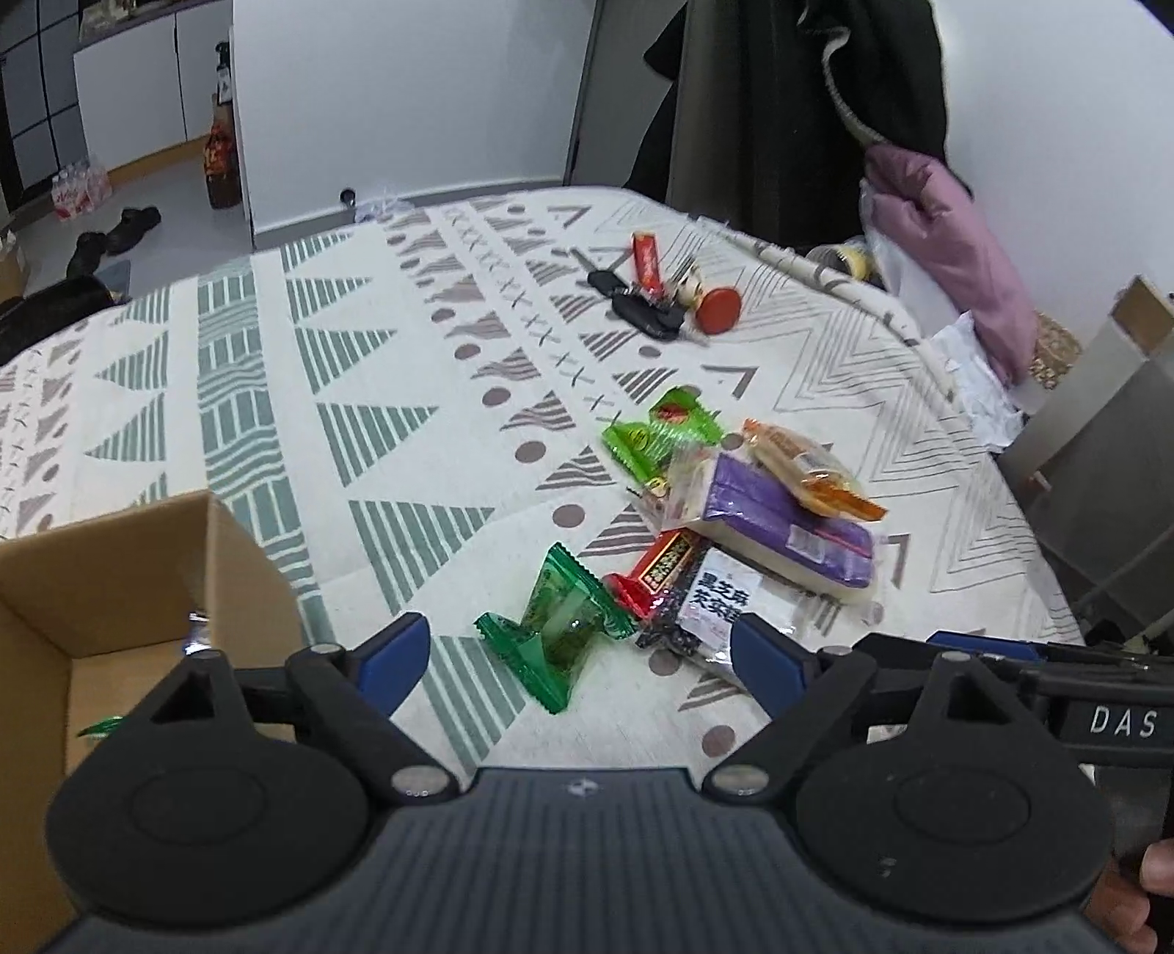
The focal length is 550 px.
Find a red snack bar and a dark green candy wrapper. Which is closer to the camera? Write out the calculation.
Red snack bar: at (646, 253), depth ≈ 44.2 cm
Dark green candy wrapper: at (569, 610), depth ≈ 23.0 cm
Comparison: 23.0 < 44.2
Answer: dark green candy wrapper
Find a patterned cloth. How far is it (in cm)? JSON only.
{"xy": [397, 398], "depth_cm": 32.9}
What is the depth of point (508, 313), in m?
0.393
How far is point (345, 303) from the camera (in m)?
0.379
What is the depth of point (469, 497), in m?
0.293
